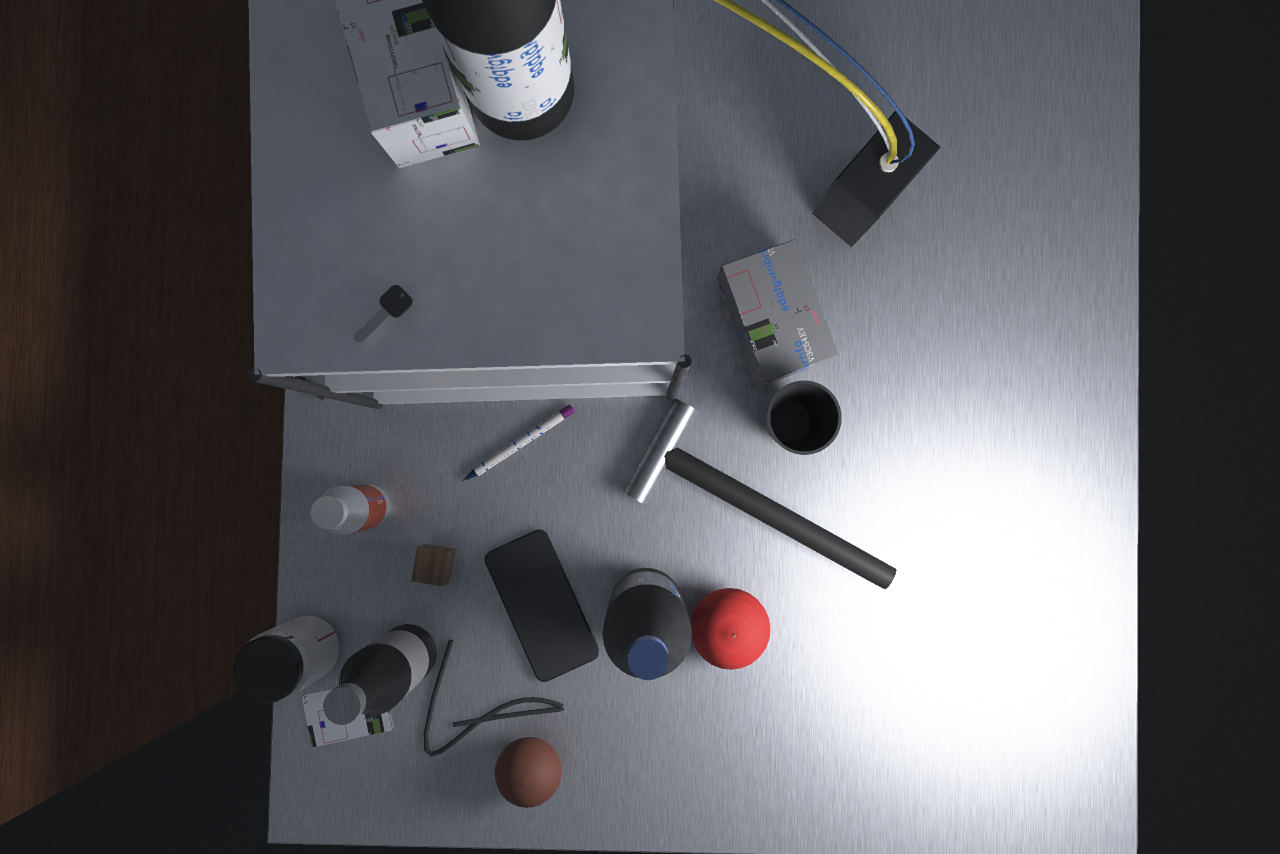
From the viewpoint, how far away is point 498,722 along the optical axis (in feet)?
3.411

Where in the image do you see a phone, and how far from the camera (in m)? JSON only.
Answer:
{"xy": [541, 605], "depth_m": 1.036}

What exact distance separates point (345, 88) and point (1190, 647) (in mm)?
1853

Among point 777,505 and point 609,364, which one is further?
point 777,505

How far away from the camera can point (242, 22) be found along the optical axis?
5.569ft

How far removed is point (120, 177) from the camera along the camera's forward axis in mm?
1316

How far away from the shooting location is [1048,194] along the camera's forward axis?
106.2 cm

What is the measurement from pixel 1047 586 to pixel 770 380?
366mm

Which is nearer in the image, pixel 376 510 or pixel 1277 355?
pixel 376 510

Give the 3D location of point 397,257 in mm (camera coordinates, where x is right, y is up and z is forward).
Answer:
(-173, 121, 719)

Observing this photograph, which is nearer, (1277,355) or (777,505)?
(777,505)

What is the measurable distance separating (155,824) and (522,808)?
48.33 inches

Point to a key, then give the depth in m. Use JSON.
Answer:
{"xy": [387, 309], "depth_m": 0.714}

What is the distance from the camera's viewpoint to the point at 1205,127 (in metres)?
1.956

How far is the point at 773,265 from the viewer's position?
989mm

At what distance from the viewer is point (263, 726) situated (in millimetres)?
1910

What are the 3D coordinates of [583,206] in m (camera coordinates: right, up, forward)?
(-0.040, 0.157, 0.720)

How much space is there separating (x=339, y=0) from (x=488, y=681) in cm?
66.6

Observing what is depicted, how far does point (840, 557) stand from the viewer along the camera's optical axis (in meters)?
1.022
